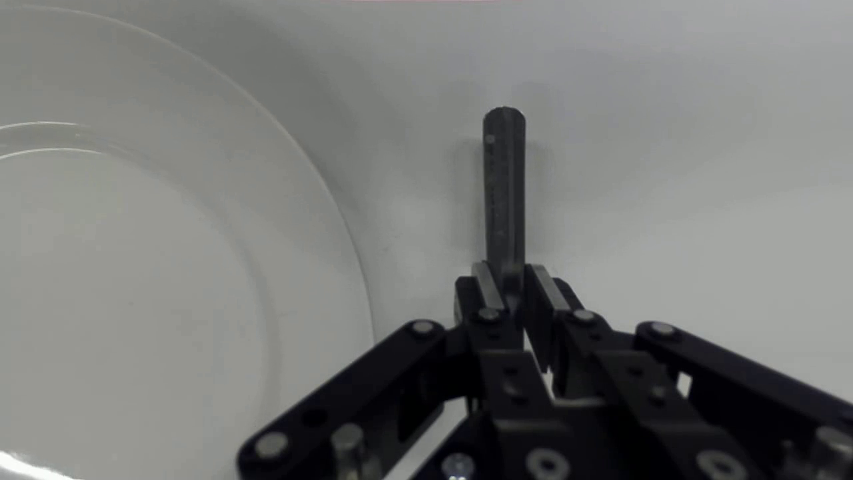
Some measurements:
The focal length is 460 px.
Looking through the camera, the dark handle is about 165mm away.
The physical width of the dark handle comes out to 15mm.
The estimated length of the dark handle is 65mm.
